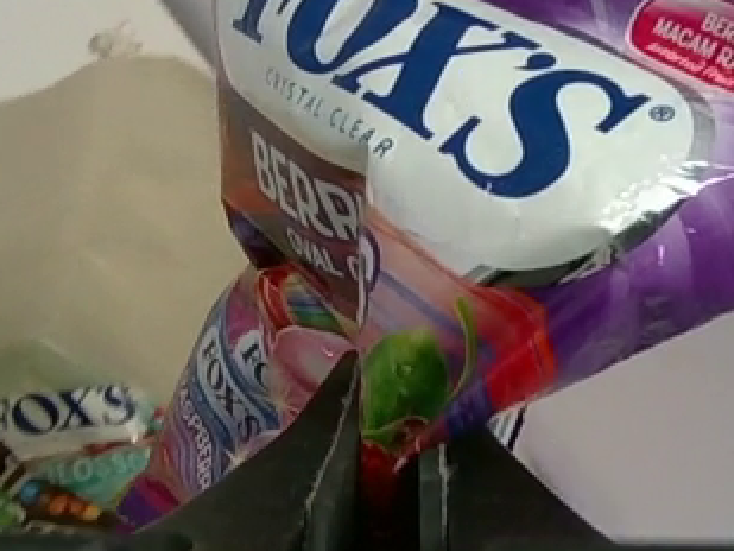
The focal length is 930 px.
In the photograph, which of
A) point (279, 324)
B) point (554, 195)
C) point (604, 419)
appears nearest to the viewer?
point (554, 195)

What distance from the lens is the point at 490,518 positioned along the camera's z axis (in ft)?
0.270

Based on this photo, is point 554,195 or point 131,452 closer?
point 554,195

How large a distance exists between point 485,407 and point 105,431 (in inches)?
13.57

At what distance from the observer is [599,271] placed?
0.094 meters

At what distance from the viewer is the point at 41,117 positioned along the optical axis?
0.906 feet

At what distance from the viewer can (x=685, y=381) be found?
18.01 inches

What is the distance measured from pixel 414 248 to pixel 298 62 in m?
0.033

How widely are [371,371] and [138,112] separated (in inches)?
8.45

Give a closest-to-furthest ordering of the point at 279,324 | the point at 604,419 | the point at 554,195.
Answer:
the point at 554,195 < the point at 279,324 < the point at 604,419

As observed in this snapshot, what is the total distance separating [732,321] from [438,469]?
36.4 cm

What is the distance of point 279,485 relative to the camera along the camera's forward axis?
92 millimetres

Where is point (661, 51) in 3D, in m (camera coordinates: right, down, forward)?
(0.033, -0.025, 0.101)

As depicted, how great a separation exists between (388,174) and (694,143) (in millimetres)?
34

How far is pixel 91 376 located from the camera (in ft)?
1.407

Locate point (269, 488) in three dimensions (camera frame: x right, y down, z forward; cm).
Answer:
(-0.9, 2.1, 9.1)

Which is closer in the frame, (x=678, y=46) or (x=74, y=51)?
(x=678, y=46)

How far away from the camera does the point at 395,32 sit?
0.371 ft

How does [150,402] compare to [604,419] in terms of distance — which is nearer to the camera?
[150,402]

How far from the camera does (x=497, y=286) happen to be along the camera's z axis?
97 millimetres

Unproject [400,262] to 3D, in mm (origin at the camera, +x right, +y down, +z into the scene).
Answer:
(4, -1, 104)

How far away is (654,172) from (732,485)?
1.369ft

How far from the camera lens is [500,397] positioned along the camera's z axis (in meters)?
0.101
